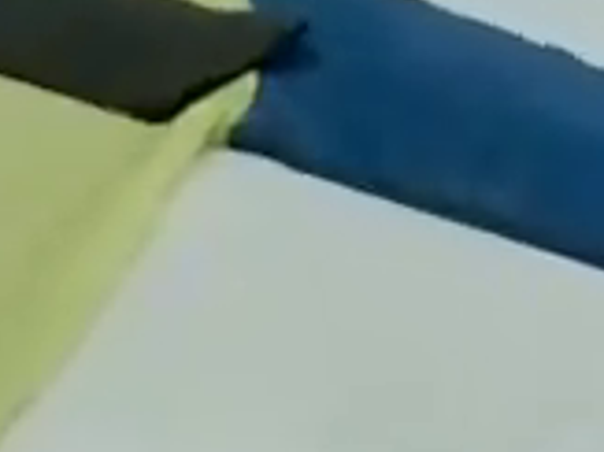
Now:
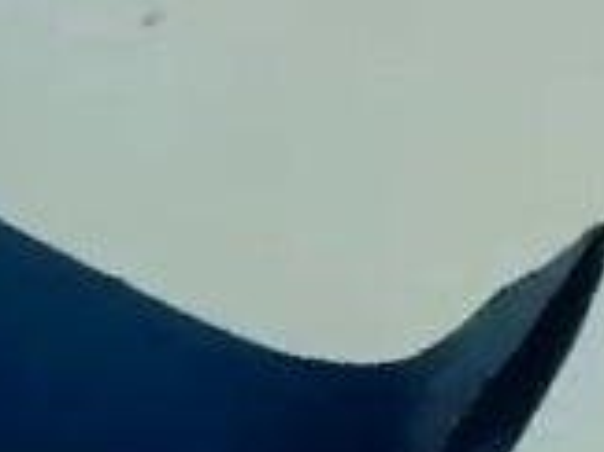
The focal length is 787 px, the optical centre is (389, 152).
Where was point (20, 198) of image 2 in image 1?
out of view
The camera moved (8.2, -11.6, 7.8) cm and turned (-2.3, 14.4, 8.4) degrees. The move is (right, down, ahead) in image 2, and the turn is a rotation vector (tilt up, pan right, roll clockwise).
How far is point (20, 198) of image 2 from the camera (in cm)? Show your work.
In image 1: out of view, so can't triangulate
Depth by eye ≈ 32.5 cm
